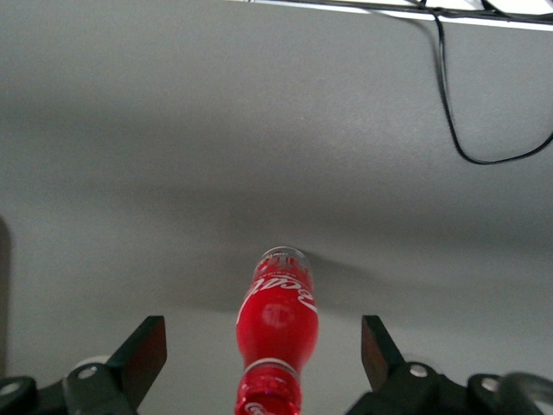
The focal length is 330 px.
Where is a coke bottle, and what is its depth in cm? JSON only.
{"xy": [278, 316], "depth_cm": 18.0}
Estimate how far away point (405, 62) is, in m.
0.285
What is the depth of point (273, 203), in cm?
30.4
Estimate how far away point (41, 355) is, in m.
0.332
